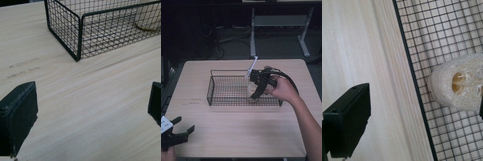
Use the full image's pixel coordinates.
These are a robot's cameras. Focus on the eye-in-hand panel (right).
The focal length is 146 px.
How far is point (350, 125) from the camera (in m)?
0.069
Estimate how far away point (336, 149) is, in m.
0.066
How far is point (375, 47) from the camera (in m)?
0.234
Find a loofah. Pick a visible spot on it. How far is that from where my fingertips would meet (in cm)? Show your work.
Where the fingertips would meet: at (422, 88), depth ≈ 11.2 cm
Loofah: at (465, 82), depth ≈ 15.2 cm
Ahead = object depth − fingertip depth = 15.2 − 11.2 = 4.0 cm
Right of the fingertips ≈ 4.8 cm
Down from the fingertips ≈ -0.5 cm
Total distance = √(ahead² + right² + down²) = √(4.0² + 4.8² + (-0.5)²) = 6.3 cm
